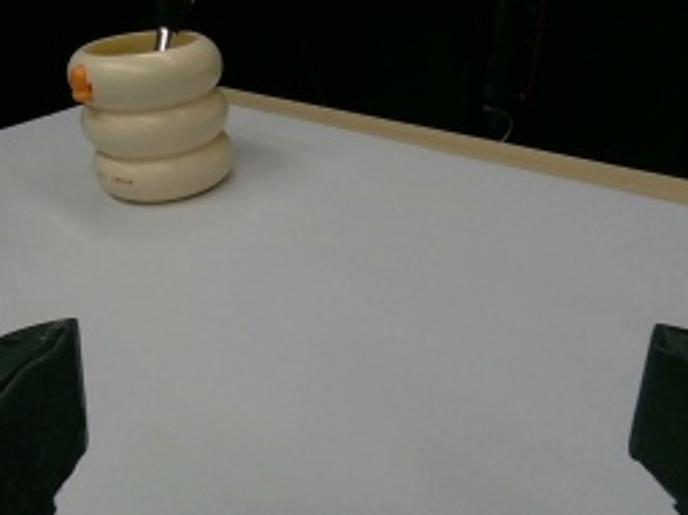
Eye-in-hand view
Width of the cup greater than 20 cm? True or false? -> false
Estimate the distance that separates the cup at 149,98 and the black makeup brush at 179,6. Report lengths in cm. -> My estimate is 8.8 cm.
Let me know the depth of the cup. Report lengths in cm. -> Approximately 37.1 cm.
